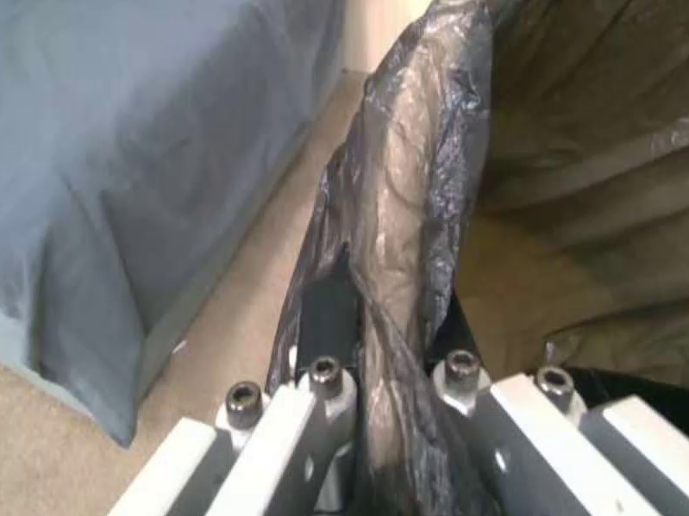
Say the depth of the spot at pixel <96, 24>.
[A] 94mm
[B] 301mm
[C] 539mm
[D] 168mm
C

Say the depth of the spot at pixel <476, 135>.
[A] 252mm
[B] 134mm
B

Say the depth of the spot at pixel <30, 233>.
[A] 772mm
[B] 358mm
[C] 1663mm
B

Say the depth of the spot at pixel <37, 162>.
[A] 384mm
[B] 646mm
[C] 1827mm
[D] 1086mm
A

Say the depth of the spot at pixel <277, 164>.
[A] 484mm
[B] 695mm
B

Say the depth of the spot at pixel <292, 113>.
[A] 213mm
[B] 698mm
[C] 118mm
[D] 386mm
B

